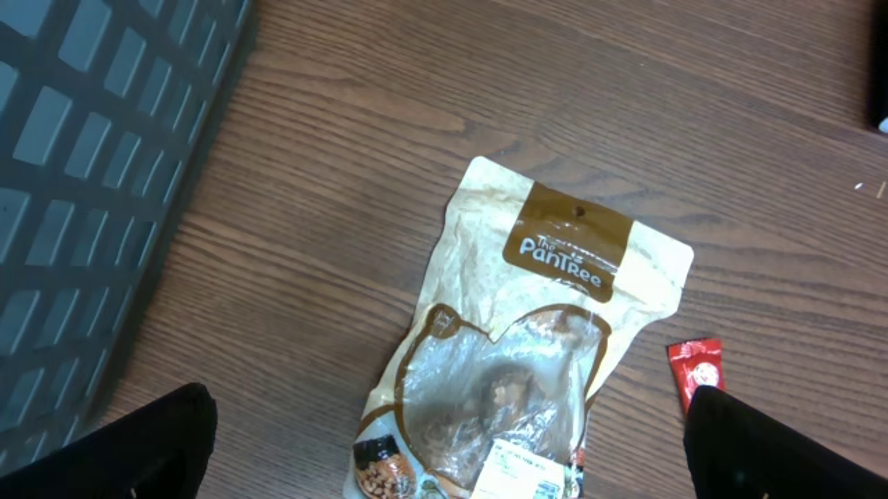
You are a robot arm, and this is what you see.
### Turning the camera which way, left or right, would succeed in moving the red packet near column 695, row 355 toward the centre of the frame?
right

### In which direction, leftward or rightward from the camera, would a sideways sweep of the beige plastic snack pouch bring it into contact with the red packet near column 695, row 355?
rightward

